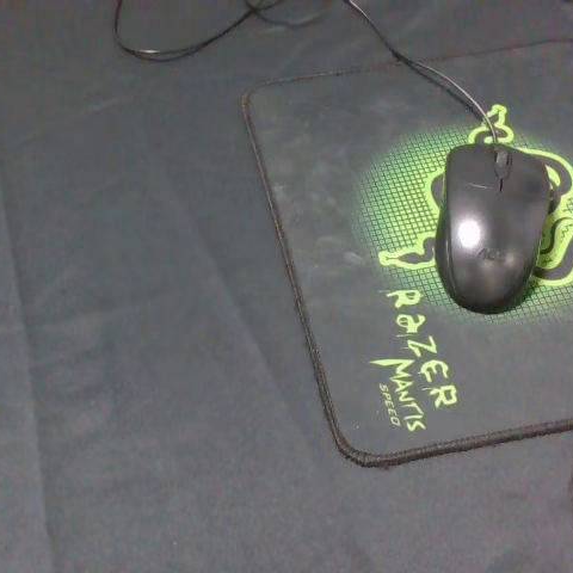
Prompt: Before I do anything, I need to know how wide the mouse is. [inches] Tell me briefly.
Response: It measures about 2.1 inches.

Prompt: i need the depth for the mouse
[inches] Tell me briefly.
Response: Roughly 15.4 inches from the viewpoint.

